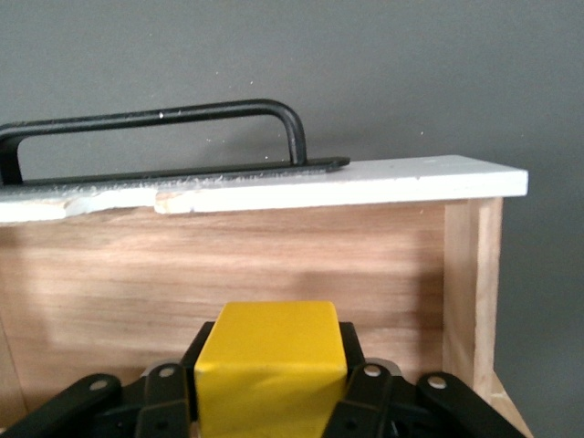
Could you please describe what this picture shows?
A yellow block sits between the black parts of a gripper, in front of a wooden drawer-like piece with a white edge and a black handle, against a grey background.

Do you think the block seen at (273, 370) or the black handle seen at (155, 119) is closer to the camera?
The block

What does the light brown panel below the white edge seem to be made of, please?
It seems to be wood.

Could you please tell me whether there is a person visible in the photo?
No, there is no person visible.

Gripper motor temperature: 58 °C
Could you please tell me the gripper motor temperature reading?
58 °C

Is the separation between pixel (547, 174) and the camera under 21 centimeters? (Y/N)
N

